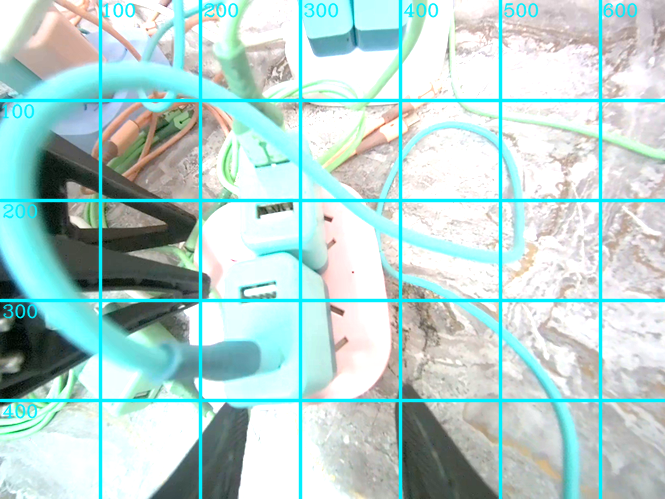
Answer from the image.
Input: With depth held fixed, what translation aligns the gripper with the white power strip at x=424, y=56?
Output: Right 61 mm, up 105 mm
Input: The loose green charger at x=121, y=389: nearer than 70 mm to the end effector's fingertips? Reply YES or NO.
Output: NO
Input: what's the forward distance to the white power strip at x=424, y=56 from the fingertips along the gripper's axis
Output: 115 mm
